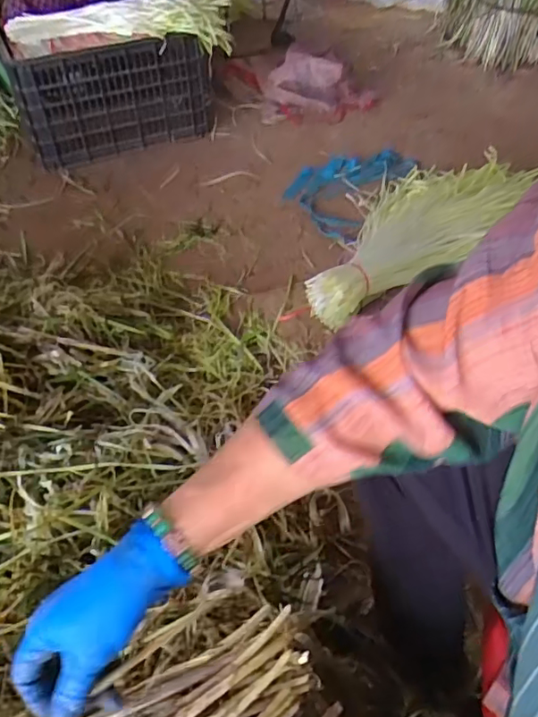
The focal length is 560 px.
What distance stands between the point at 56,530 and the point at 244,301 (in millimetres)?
587

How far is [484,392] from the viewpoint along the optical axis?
0.321 metres

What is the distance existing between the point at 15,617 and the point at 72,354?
16.83 inches

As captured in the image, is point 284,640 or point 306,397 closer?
point 306,397

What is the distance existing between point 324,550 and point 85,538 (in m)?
0.316

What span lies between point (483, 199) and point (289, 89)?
808 mm

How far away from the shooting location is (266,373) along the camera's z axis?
1.000m

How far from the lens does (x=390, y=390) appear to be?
36.6 cm

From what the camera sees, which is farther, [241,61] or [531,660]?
[241,61]

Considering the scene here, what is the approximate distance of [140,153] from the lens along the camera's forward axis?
1533 millimetres

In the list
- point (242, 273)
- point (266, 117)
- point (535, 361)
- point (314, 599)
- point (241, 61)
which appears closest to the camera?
point (535, 361)

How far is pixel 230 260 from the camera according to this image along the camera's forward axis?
1246 millimetres

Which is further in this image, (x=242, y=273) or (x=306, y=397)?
(x=242, y=273)

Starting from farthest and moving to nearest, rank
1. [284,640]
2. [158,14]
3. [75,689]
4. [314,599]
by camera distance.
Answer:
[158,14] > [314,599] > [284,640] > [75,689]

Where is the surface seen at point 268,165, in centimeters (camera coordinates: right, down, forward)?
(-0.1, -51.8, 150.6)

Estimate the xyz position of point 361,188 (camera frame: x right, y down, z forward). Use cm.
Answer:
(23.4, -43.0, 141.6)

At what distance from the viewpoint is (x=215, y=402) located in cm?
92.4

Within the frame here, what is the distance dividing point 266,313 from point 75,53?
817 millimetres

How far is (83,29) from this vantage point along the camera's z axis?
4.487 feet

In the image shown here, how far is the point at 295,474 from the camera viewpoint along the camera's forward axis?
37.8cm

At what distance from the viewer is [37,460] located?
78.4 centimetres

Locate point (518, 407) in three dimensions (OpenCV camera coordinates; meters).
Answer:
(0.142, 0.028, 0.319)

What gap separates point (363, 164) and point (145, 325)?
811 mm
